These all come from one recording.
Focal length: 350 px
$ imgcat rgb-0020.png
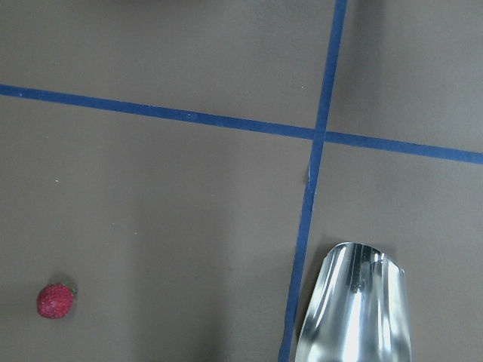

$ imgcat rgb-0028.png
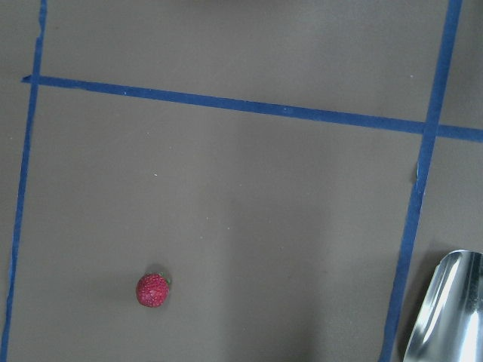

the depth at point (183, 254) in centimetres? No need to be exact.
35 cm.
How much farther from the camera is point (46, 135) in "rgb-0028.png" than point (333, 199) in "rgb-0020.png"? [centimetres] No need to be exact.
5 cm.
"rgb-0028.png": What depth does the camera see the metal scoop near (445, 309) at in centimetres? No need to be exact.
29 cm.
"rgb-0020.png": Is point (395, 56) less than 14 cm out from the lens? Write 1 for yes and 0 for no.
0
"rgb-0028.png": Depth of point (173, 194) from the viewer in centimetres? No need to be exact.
35 cm.
